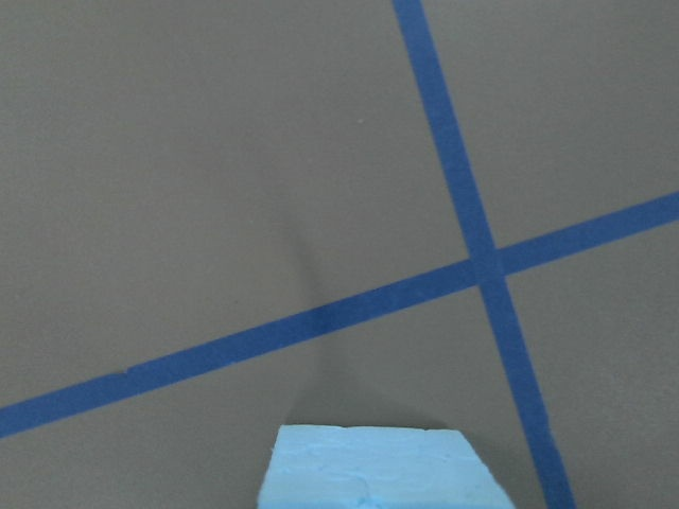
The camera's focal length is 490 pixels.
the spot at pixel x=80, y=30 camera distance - 0.175m.
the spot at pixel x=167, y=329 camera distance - 0.175m.
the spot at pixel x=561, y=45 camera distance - 0.182m.
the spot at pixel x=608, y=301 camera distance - 0.181m.
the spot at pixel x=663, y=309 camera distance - 0.182m.
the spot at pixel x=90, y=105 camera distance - 0.175m.
